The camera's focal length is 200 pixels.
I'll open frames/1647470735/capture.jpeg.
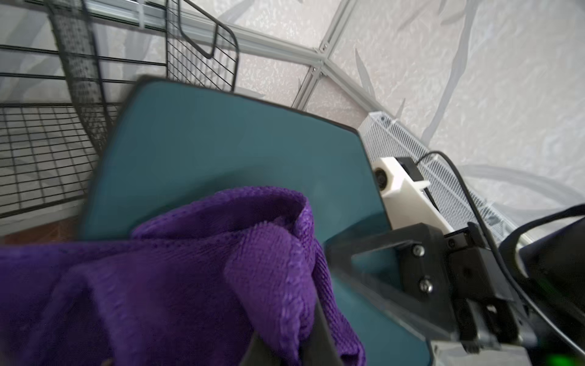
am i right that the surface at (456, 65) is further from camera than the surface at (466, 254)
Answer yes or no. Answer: Yes
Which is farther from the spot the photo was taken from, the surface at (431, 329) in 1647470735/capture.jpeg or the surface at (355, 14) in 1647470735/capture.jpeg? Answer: surface at (355, 14) in 1647470735/capture.jpeg
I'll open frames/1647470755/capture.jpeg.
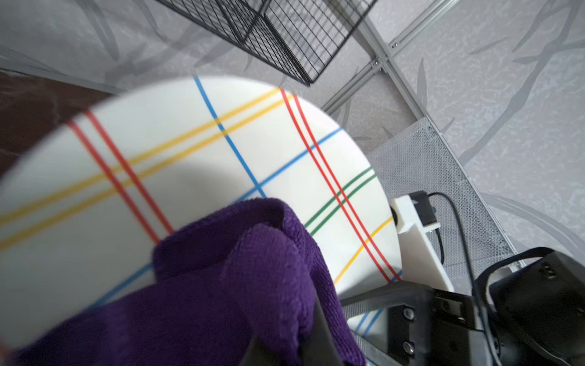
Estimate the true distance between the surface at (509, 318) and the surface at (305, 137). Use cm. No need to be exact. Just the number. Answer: 21
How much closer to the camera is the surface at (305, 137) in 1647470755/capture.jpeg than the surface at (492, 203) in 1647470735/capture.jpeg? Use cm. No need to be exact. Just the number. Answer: 31
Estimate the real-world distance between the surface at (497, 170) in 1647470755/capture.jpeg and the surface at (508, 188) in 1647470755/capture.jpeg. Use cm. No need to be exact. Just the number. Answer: 4
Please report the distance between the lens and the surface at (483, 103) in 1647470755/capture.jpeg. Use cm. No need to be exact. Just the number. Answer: 51
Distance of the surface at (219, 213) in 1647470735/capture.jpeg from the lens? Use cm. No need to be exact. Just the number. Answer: 9
